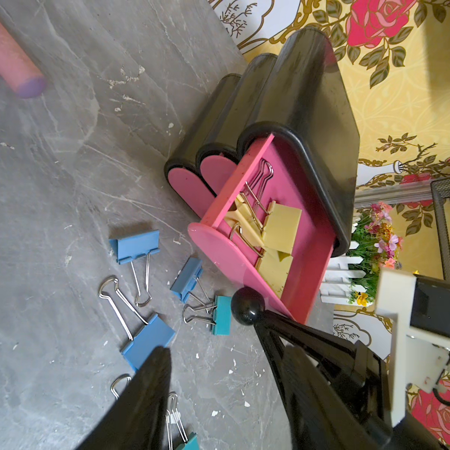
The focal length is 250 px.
* **estimated depth of the black knob at (x=248, y=300) (m):** 0.218
* **lateral correction for the black knob at (x=248, y=300):** right
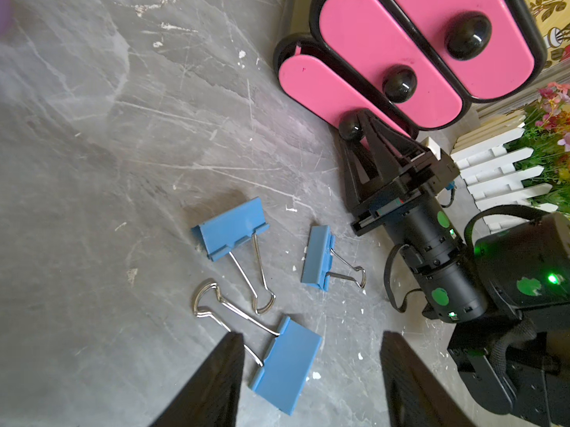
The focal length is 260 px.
* **estimated depth of the blue binder clip at (x=321, y=245) (m):** 0.236
* **lateral correction for the knob at (x=468, y=35):** right
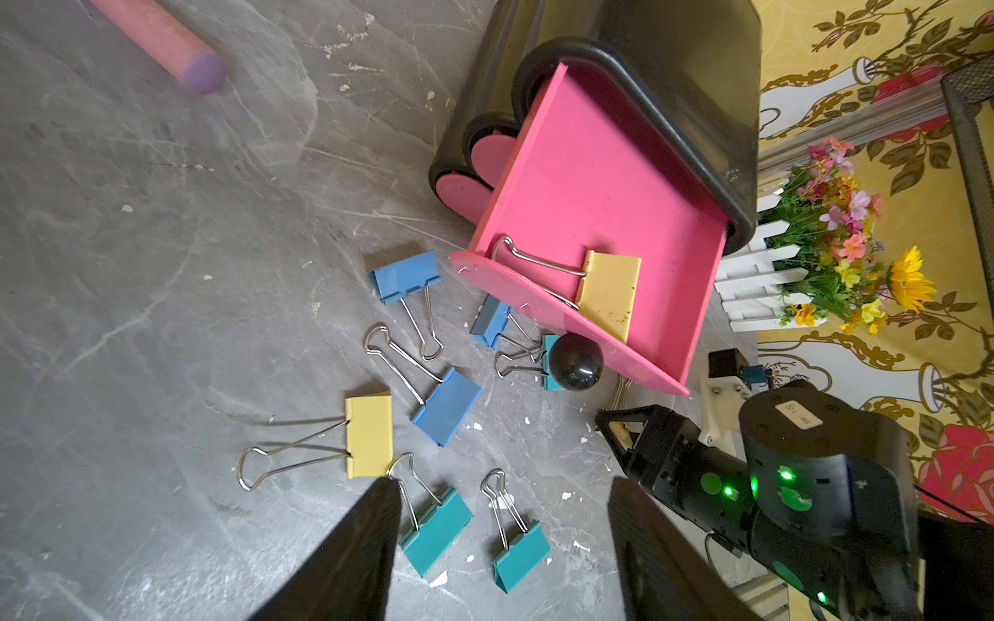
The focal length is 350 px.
* **estimated depth of the black knob at (x=574, y=354) (m):** 0.187
* **lateral correction for the teal clip at (x=433, y=533):** left
